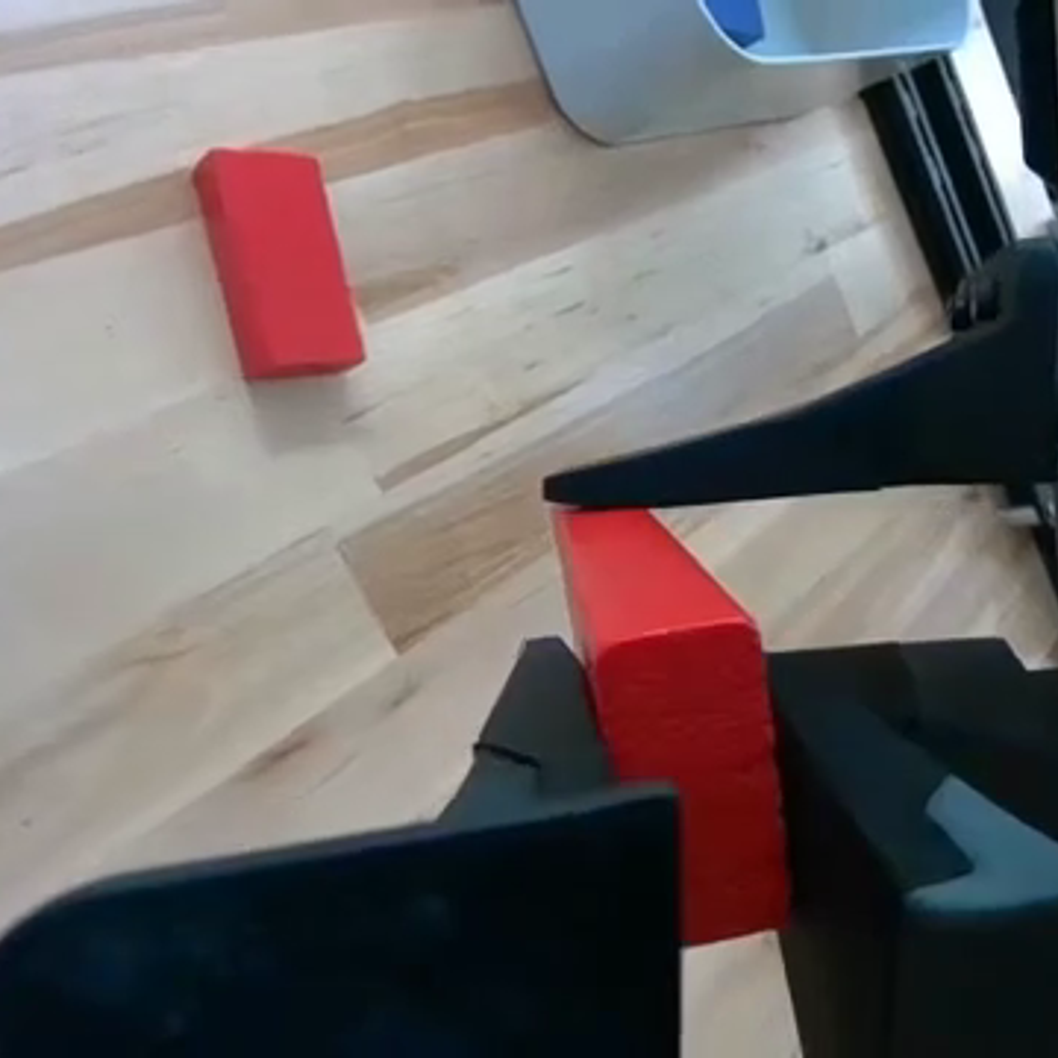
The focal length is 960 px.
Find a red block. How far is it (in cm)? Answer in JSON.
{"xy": [260, 186], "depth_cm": 25.6}
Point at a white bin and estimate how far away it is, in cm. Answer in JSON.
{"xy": [650, 74], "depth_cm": 32.0}
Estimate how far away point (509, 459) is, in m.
0.316
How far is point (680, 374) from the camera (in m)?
0.376
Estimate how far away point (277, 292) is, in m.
0.256
